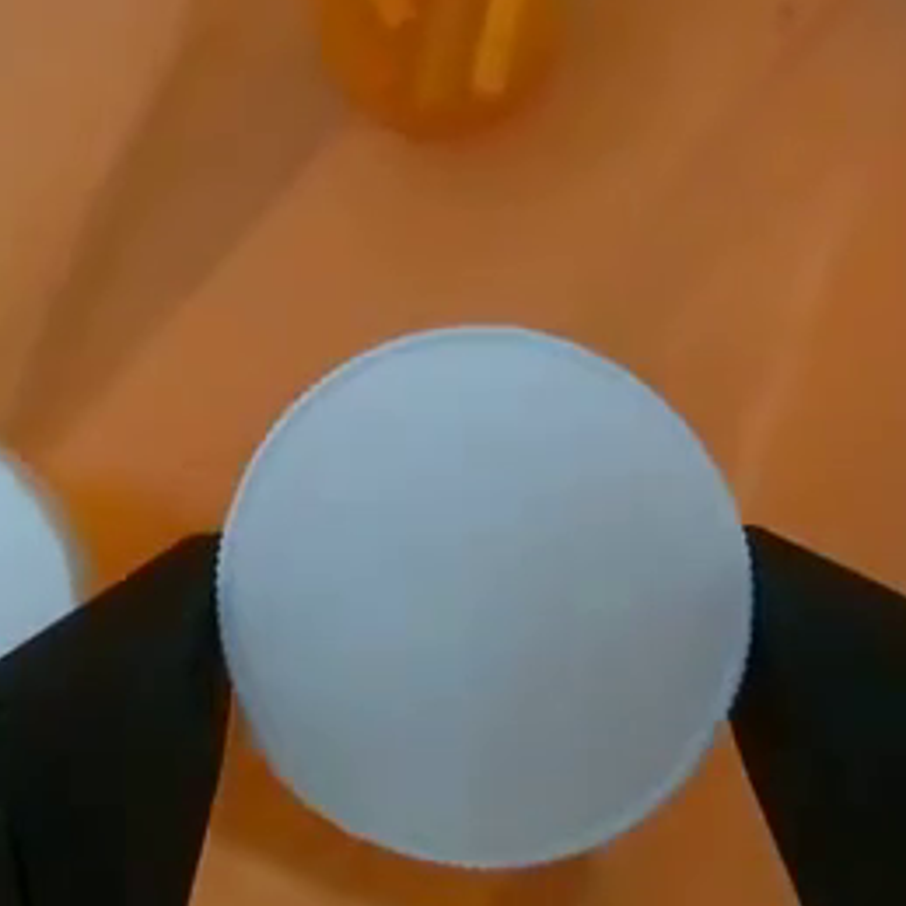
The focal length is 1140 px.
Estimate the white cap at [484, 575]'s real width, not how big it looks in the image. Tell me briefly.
The real-world width of the white cap at [484, 575] is close to 1.7 inches.
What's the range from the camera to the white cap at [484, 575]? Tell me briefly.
The z-distance from the camera to the white cap at [484, 575] is 3.7 inches.
